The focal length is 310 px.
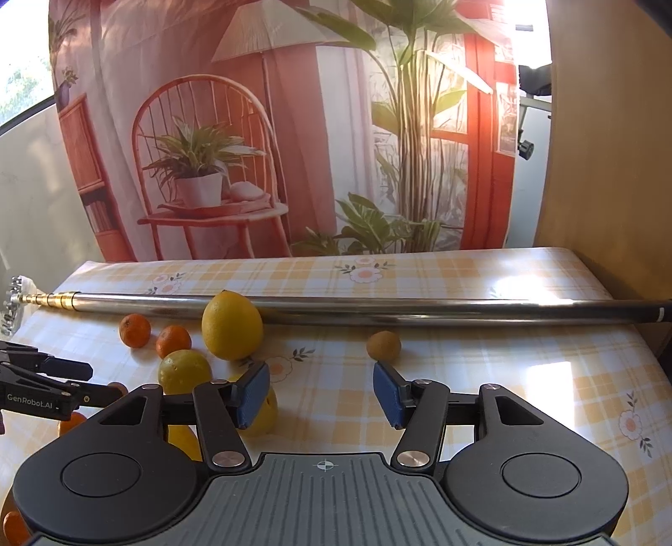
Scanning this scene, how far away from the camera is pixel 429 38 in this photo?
39.7 cm

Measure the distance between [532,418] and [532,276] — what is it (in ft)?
1.11

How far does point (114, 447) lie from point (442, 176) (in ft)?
2.08

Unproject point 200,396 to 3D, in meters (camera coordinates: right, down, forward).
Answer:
(-0.036, 0.030, 0.084)

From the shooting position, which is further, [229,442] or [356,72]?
[356,72]

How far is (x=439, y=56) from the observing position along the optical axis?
415 millimetres

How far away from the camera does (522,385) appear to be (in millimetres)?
214

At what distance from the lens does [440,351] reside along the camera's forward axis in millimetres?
259

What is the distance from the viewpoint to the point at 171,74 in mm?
513

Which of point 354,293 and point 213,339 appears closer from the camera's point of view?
point 213,339

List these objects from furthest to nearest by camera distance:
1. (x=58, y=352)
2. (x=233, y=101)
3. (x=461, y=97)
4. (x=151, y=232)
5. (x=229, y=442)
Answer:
(x=151, y=232)
(x=233, y=101)
(x=461, y=97)
(x=58, y=352)
(x=229, y=442)

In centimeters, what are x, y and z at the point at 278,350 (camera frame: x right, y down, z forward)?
(-4.2, 5.2, 28.5)

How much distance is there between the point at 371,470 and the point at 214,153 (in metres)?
0.72

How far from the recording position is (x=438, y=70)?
43.3cm

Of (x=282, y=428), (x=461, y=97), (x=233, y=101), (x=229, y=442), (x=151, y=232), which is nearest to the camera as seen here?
(x=229, y=442)

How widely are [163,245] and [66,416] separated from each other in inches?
30.28

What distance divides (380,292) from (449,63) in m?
0.45

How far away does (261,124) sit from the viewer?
57.6 cm

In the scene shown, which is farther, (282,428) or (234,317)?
(234,317)

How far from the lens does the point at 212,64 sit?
1.625 ft

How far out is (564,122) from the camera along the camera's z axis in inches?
12.02

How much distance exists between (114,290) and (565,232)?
720 mm

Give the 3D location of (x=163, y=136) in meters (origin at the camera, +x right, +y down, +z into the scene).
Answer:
(-0.385, -0.380, 0.616)
